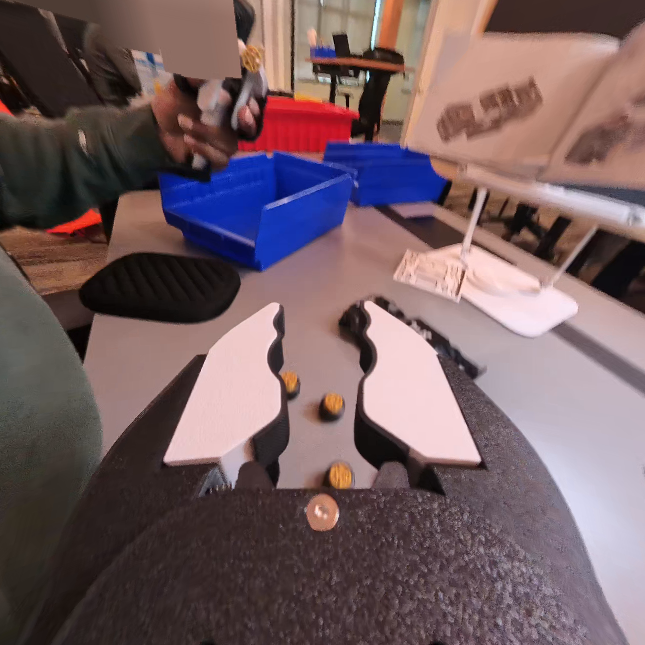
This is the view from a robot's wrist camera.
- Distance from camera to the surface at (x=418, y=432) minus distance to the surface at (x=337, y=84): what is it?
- Approximately -365.0cm
